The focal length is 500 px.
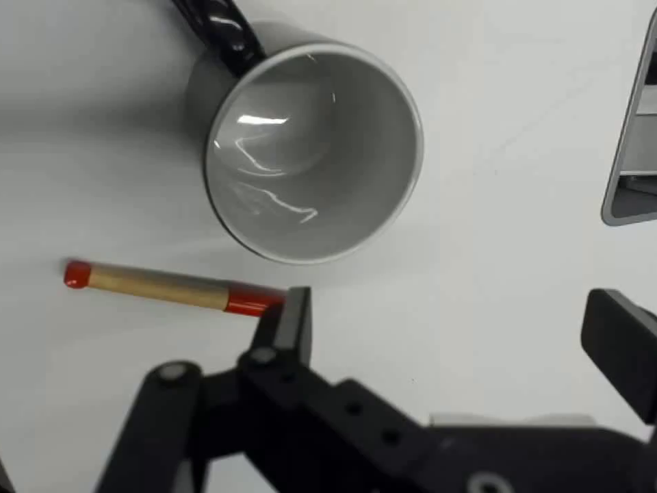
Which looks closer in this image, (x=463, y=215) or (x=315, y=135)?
(x=315, y=135)

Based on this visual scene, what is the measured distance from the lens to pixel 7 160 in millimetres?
241

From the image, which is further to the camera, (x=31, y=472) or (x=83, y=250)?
(x=31, y=472)

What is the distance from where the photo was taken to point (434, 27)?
27.3 cm

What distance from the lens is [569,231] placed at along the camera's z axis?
37.2 centimetres

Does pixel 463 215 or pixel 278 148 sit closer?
pixel 278 148

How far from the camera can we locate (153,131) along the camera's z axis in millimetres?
254

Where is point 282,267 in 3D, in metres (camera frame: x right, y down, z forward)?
(-0.028, 0.013, 0.311)

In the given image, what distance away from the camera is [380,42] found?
26.8 centimetres

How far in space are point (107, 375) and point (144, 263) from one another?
78mm

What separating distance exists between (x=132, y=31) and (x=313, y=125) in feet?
0.314

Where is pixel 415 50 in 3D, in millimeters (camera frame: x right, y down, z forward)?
(48, -108, 276)

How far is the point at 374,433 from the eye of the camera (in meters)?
0.086

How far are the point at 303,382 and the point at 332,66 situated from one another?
0.188 metres

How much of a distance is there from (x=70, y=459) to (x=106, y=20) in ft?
0.860

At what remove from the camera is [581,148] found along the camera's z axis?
1.117 ft

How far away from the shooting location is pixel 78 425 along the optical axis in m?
0.316

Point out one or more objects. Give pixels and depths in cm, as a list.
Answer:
- open mug [318, 157]: 27.5 cm
